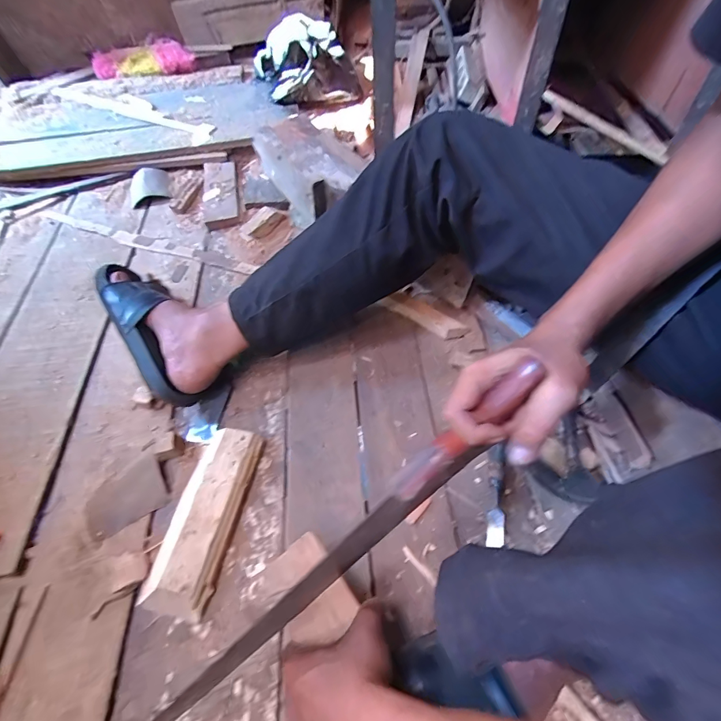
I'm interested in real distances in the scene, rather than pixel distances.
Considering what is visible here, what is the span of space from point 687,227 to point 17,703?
31.10 inches

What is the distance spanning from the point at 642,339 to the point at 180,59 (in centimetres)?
129.1

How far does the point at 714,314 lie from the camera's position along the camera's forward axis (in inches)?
13.90

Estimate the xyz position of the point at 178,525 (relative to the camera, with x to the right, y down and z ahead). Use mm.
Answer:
(-233, 211, 491)

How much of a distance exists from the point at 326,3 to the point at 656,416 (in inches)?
49.46

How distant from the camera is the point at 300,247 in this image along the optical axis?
0.513 meters

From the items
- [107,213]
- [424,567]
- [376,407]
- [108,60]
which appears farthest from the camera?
[108,60]

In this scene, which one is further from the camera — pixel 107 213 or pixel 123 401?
pixel 107 213

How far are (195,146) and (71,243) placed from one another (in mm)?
347

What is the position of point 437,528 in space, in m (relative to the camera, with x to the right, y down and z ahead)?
(0.096, 0.210, 0.479)

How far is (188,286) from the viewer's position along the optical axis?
2.389 ft

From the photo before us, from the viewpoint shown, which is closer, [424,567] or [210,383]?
[424,567]

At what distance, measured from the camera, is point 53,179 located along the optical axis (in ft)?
3.061

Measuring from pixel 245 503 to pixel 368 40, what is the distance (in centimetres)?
131.4

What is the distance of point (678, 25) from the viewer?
0.702m

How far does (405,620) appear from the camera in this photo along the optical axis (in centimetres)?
43.8

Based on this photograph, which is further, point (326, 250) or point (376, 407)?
point (376, 407)

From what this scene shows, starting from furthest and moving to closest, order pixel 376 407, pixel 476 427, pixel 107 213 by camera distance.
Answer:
pixel 107 213 > pixel 376 407 > pixel 476 427

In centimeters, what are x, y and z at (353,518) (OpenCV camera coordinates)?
(-0.9, 20.4, 49.7)

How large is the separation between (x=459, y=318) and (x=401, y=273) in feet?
0.605

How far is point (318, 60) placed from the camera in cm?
84.7

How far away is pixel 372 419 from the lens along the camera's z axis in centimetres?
56.3

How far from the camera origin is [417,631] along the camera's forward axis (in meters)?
0.429
